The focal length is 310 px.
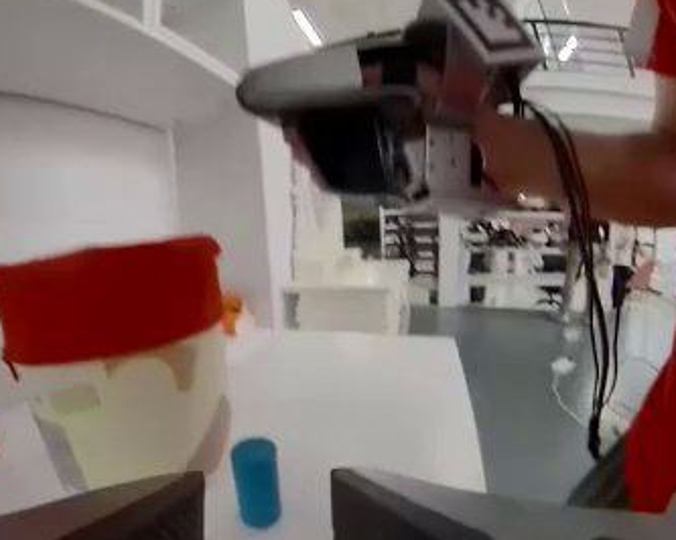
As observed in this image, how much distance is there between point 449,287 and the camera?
3.418m

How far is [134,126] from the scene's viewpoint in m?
0.537

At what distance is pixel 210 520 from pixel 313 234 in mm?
1385

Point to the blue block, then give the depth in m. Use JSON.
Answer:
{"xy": [254, 480], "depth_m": 0.137}

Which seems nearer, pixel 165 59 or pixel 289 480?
pixel 289 480

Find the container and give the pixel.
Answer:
[110,356]

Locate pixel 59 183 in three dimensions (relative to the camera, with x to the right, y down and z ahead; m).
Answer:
(-0.438, -0.170, 0.373)

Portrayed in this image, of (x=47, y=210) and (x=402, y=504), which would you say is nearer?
(x=402, y=504)

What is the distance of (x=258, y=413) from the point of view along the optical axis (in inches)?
11.44

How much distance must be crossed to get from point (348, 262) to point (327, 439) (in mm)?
1221

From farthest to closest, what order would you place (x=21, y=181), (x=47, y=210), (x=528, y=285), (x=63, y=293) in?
(x=528, y=285) → (x=47, y=210) → (x=21, y=181) → (x=63, y=293)

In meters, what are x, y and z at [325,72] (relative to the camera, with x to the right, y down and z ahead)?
(-0.002, -0.112, 0.167)

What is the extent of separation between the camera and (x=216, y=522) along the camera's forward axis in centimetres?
14.3

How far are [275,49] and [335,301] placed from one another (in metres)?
1.126

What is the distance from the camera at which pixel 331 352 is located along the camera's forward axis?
47.7 cm

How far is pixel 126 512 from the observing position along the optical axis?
0.044 metres

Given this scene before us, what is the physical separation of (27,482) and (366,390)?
0.375 metres

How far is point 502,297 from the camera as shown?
3459mm

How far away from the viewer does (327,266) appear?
4.110 ft
